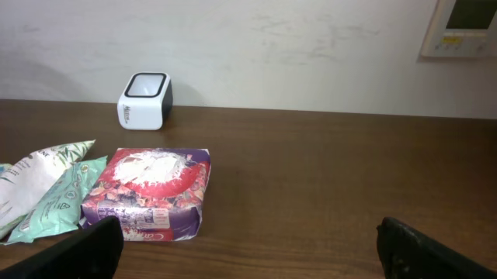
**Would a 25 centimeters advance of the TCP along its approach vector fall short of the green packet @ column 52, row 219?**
Nope.

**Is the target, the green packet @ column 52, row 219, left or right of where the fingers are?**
Left.

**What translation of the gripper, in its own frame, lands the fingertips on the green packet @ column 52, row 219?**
Left 21.3 centimeters, down 12.3 centimeters and forward 13.7 centimeters.

